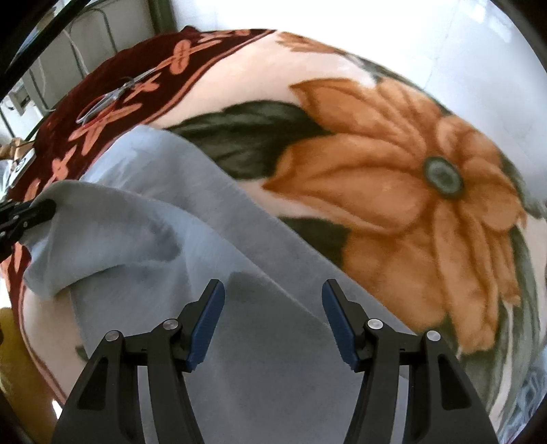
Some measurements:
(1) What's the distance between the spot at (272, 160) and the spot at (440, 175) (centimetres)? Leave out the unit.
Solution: 23.4
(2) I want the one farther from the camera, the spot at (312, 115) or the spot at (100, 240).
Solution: spot at (312, 115)
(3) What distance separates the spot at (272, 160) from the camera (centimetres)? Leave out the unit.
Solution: 21.8
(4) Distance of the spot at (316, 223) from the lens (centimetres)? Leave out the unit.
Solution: 17.7
